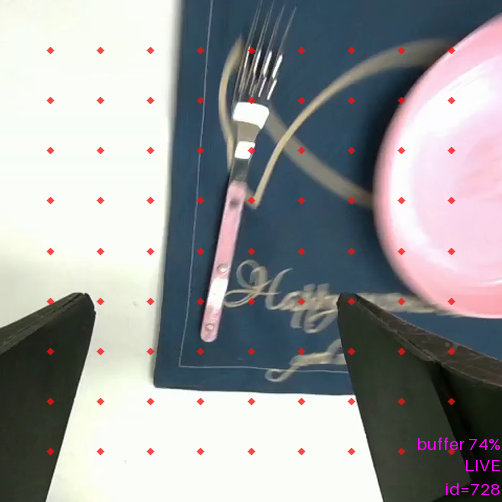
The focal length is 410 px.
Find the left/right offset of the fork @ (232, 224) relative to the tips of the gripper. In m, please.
It's 0.008 meters to the right.
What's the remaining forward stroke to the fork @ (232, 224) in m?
0.113 meters in the pointing direction.
